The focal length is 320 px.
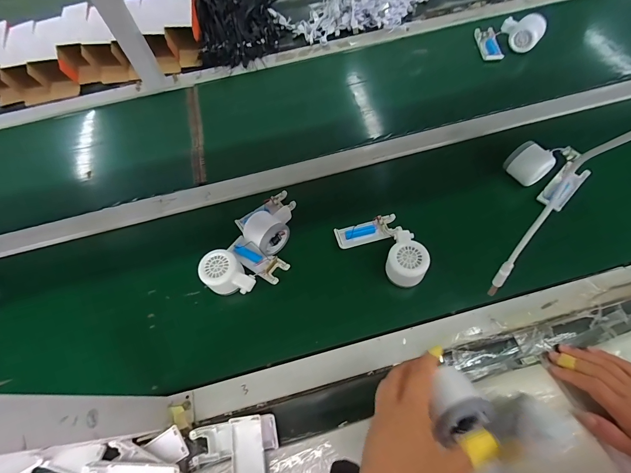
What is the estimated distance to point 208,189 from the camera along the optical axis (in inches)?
23.23

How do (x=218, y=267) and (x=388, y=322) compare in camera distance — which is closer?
(x=218, y=267)

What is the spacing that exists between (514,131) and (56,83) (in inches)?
38.58

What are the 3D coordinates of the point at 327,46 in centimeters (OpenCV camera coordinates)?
(2.9, -44.6, 75.4)

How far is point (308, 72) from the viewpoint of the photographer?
2.472 ft

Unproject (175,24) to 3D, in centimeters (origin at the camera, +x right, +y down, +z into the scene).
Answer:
(-32.0, -48.6, 74.4)

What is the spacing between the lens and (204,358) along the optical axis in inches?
20.14

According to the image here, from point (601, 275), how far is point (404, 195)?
1.145 feet

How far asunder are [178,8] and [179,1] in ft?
0.12

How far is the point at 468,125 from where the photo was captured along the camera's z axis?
57.4cm

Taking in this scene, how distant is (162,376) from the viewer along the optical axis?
0.46 meters

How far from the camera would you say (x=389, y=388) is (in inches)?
11.52

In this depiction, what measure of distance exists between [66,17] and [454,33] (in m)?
0.95

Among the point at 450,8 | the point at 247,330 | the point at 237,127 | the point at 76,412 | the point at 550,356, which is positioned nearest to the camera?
the point at 76,412

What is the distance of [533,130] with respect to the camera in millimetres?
512

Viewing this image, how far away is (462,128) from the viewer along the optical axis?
0.58 metres

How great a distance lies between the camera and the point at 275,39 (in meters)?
0.79

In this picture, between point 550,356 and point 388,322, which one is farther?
point 388,322

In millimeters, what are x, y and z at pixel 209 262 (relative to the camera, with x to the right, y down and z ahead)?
(-157, 40, 475)

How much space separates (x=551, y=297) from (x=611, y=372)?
106mm

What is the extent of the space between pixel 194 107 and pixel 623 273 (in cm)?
83.3

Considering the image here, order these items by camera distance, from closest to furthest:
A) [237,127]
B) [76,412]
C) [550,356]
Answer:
[76,412] → [550,356] → [237,127]

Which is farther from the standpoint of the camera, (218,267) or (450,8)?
(450,8)
